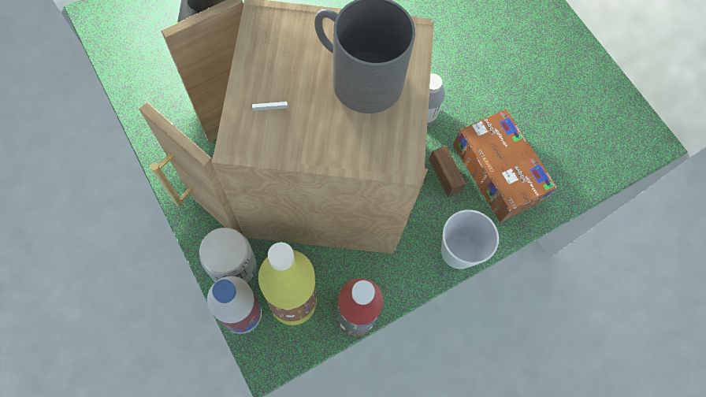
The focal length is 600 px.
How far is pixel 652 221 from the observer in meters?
1.868

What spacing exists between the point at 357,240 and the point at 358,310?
6.74 inches

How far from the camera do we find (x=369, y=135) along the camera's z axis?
744 mm

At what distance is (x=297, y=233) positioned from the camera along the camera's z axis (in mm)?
966

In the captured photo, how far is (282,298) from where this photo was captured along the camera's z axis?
78.9cm

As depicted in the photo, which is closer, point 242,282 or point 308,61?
point 308,61

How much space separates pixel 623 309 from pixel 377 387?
2.501 feet

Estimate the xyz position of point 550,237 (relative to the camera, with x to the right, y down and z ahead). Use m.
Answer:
(0.575, 0.114, 1.748)

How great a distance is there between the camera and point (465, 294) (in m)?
1.763

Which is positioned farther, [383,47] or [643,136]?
[643,136]

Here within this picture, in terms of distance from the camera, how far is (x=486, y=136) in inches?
40.79

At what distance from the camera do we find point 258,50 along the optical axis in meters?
0.779

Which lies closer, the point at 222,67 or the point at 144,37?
the point at 222,67

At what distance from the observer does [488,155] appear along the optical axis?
1.024 meters

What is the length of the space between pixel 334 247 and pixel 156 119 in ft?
1.298

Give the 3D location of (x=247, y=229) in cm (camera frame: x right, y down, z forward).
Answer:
(-17.1, 5.1, 97.4)

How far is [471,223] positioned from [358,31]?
0.401 m
